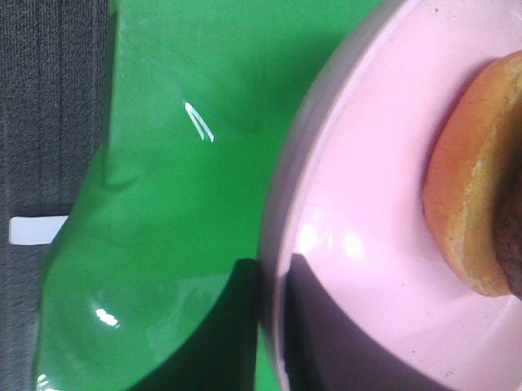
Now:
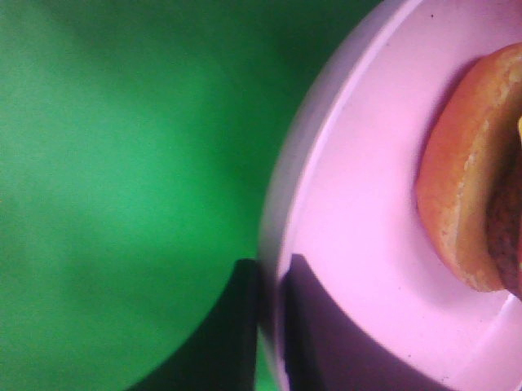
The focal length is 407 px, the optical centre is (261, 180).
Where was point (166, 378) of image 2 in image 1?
on the gripper
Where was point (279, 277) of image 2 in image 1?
moved
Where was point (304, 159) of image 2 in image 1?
moved
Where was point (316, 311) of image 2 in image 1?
on the gripper
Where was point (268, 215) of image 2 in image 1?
moved
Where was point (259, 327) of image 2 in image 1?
on the gripper
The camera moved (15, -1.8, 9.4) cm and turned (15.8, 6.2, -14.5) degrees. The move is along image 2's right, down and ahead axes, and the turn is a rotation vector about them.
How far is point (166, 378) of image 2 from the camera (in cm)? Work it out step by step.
In image 1: it moves with the camera, so can't triangulate
Estimated depth: about 6.1 cm
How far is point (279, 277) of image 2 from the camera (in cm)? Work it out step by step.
In image 1: it moved, so can't triangulate
Estimated depth: about 10.0 cm
